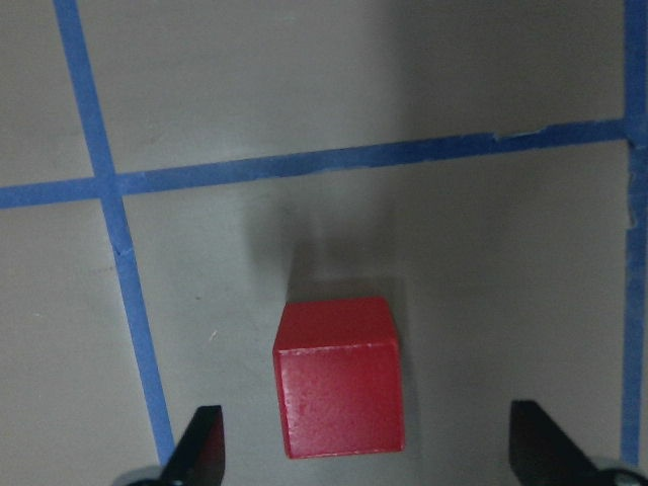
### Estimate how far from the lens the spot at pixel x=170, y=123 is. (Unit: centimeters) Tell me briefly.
It's roughly 20.7 centimetres from the lens.

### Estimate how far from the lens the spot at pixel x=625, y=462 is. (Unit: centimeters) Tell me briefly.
It's roughly 24.4 centimetres from the lens.

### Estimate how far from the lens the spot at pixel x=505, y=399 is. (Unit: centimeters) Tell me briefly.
It's roughly 23.6 centimetres from the lens.

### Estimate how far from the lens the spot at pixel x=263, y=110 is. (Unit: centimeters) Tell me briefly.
It's roughly 20.5 centimetres from the lens.

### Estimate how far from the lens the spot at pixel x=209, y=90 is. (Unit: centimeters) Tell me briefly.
It's roughly 20.3 centimetres from the lens.

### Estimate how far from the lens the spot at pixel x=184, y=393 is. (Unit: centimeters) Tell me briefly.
It's roughly 23.8 centimetres from the lens.

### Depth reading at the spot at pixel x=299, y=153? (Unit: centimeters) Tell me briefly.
It's 20.9 centimetres away.

